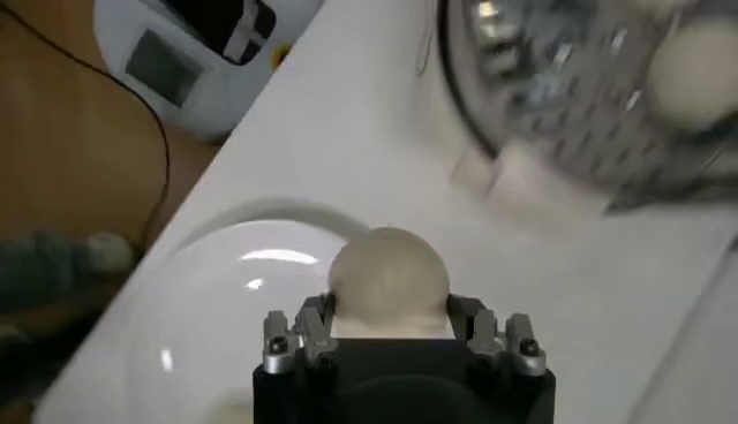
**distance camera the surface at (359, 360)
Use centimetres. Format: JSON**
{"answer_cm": 15.3}

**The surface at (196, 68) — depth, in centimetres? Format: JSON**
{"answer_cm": 91.3}

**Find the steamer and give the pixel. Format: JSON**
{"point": [577, 93]}

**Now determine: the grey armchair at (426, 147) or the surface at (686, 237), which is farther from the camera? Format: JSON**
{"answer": null}

